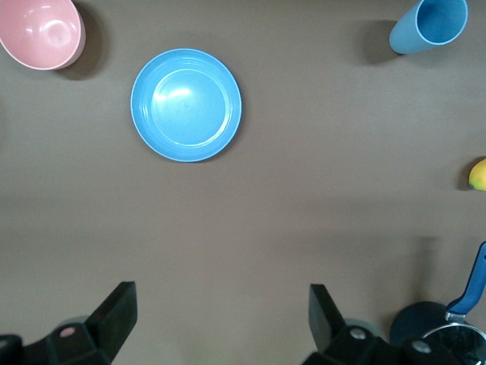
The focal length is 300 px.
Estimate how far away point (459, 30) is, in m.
0.451
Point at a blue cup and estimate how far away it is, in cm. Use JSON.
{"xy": [429, 27], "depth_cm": 50.4}
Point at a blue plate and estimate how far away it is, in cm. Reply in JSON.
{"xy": [186, 106], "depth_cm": 54.3}
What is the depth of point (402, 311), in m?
0.629
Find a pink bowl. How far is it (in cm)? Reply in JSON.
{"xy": [39, 30], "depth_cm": 51.6}
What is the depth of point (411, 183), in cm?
58.4
